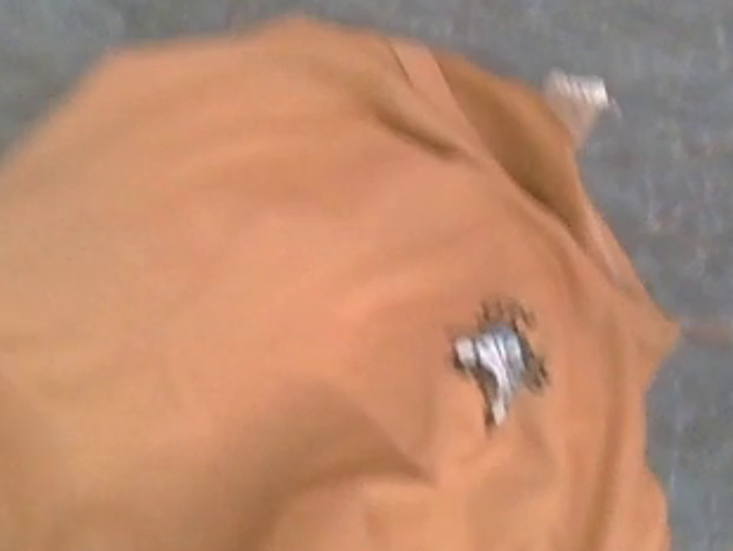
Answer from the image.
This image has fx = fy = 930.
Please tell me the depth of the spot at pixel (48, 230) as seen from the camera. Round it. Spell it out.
Thirty-two centimetres
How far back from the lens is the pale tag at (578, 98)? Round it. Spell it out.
Forty-one centimetres
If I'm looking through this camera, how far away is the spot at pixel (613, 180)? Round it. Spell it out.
Forty-one centimetres
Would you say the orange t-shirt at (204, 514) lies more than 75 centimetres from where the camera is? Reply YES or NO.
NO
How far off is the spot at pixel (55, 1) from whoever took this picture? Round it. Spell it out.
Thirty-six centimetres
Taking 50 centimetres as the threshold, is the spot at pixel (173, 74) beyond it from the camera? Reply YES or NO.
NO
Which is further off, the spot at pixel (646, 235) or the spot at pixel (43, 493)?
The spot at pixel (646, 235)
